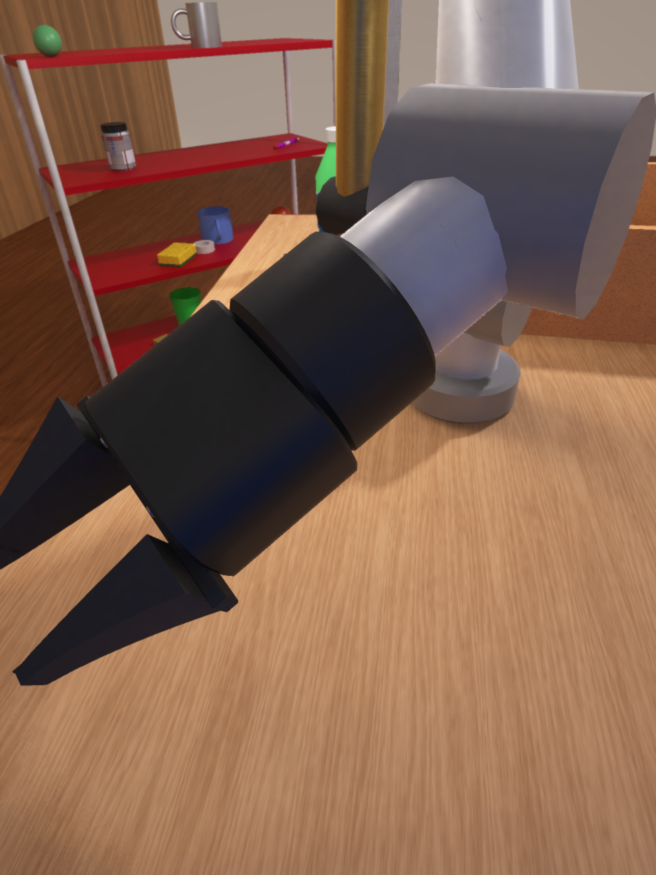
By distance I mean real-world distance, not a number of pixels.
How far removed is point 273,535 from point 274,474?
1.24 inches

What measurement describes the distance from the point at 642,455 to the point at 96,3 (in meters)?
4.757

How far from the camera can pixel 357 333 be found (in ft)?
0.607

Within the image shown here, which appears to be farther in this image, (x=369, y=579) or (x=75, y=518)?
(x=369, y=579)

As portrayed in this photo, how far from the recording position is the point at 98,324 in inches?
55.09

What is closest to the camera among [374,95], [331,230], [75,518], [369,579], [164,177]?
[75,518]

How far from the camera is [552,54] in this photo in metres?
0.222

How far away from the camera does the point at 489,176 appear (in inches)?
7.64

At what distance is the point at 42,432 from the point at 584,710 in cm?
29.6

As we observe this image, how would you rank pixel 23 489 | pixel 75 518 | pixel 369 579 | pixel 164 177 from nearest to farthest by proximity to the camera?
pixel 23 489
pixel 75 518
pixel 369 579
pixel 164 177

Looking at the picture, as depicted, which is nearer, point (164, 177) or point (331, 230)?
point (331, 230)

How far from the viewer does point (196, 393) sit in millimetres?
195

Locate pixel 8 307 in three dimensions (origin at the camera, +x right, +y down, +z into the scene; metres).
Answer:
(-1.388, -0.565, 2.468)

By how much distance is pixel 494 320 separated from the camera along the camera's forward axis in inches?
17.40

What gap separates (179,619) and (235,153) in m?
1.504

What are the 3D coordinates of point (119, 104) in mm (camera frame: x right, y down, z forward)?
(-1519, -2420, 4138)

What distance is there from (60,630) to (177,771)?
0.139 m

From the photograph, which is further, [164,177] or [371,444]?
[164,177]

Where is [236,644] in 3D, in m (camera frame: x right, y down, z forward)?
(-0.054, 0.123, 0.337)

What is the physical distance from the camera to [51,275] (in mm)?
2754

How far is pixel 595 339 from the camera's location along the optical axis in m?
0.624

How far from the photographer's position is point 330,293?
0.186 metres

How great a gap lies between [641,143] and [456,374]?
30.2cm
